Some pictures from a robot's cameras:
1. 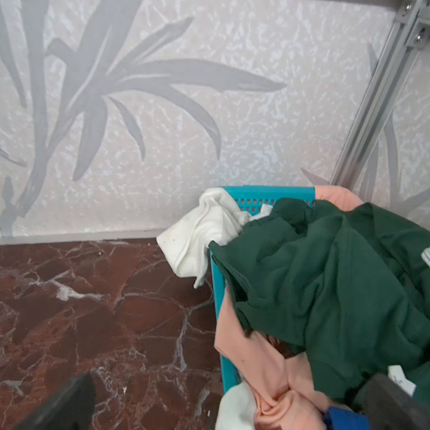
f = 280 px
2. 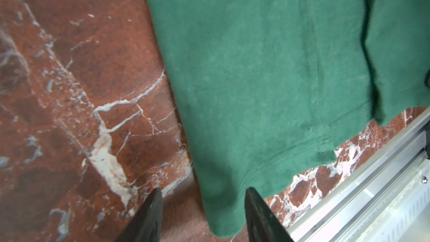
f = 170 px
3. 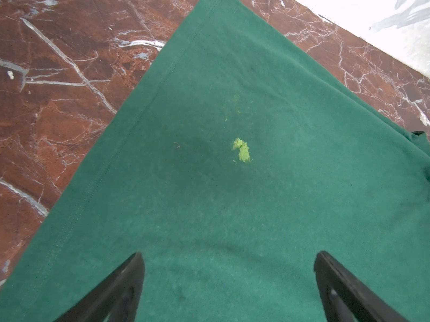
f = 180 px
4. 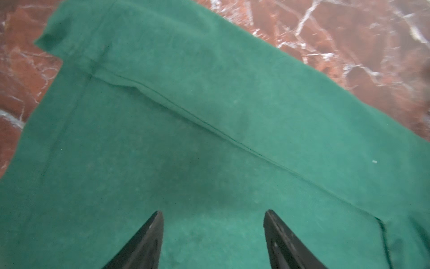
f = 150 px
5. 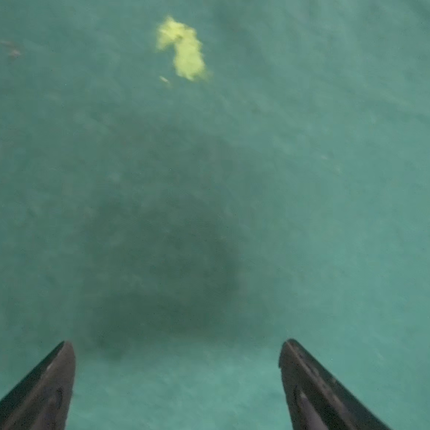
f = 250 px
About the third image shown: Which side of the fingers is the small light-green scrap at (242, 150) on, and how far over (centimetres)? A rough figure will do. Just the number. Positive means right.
2
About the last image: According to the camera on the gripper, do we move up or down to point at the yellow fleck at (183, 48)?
up
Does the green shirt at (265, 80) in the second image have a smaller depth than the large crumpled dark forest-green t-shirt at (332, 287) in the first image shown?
Yep
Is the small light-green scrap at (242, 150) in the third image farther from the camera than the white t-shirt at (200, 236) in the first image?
Nope
